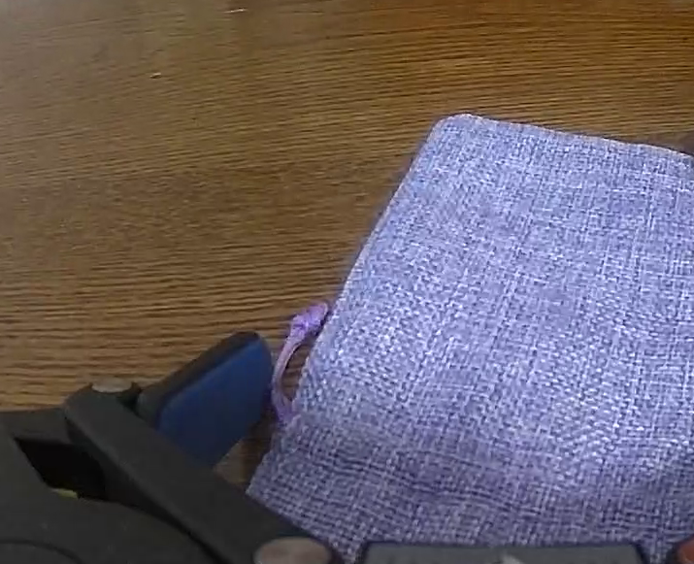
(1) What distance separates the spot at pixel (430, 10) from the camera? [inches] Reply in plain English.
Solution: I'd say 11.1 inches.
(2) Along the viewing direction, how far away is the spot at pixel (445, 106)? [inches] Reply in plain English.
Solution: I'd say 9.1 inches.
(3) Which sits closer to the camera, the spot at pixel (152, 444) or the spot at pixel (0, 65), in this frame? Reply in plain English.
Solution: The spot at pixel (152, 444) is closest.
(4) Say the depth of the spot at pixel (40, 293). [inches] Reply in plain English.
Solution: Estimated at 7.8 inches.
(5) Camera distance of the spot at pixel (683, 439)? [inches] Reply in plain English.
Solution: Estimated at 5.1 inches.
(6) How far does the spot at pixel (635, 482) lie from the point of view of this shot? [inches] Reply in plain English.
Solution: It's roughly 4.9 inches from the lens.
(7) What is the distance between the spot at pixel (635, 482) and the spot at pixel (40, 293), measured point to point? [inches] Reply in plain English.
Solution: Approximately 6.4 inches.
